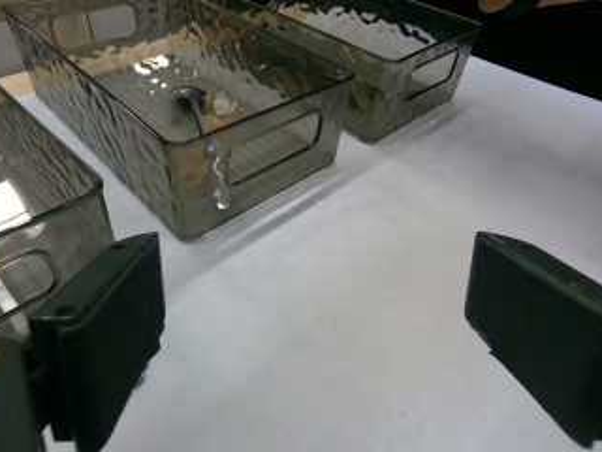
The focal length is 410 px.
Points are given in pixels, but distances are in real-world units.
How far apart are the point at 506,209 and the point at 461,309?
0.378 feet

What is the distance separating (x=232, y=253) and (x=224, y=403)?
0.315 ft

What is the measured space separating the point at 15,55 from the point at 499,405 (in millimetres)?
495

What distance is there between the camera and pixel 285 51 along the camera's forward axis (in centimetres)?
32.8

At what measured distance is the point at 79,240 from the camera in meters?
0.186

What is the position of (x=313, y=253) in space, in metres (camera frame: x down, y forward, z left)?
(0.018, 0.269, -0.008)

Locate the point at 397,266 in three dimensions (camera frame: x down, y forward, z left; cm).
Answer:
(2.6, 26.9, -6.3)

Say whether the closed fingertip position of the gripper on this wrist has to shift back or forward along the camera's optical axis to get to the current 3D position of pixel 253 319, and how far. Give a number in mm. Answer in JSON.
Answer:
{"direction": "forward", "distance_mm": 115}

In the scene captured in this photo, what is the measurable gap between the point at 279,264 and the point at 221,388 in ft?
0.281

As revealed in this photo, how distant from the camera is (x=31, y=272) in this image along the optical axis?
0.233m

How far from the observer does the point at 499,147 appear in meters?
0.388

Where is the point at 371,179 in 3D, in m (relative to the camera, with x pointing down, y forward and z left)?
(-0.037, 0.331, -0.056)

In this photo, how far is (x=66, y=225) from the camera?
17.5 cm

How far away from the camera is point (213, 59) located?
40.2 cm

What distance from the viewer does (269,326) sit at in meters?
0.226

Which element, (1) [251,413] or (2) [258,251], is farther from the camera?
(2) [258,251]

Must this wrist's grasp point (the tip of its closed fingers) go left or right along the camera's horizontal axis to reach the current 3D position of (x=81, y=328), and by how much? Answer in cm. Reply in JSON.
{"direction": "left", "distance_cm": 3.8}

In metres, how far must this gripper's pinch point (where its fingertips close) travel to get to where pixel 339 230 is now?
0.174

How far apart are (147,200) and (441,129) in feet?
0.927

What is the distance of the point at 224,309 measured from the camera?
23.0cm

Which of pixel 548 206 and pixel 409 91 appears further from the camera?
pixel 409 91

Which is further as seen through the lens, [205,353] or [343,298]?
[343,298]

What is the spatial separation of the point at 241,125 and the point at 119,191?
0.385ft

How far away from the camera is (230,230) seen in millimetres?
275

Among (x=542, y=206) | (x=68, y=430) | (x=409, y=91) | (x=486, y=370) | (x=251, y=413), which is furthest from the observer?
(x=409, y=91)

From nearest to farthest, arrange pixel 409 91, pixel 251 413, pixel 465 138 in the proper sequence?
pixel 251 413
pixel 409 91
pixel 465 138

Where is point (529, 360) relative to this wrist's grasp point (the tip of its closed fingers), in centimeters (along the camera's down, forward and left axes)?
(1.8, -3.5, -3.9)
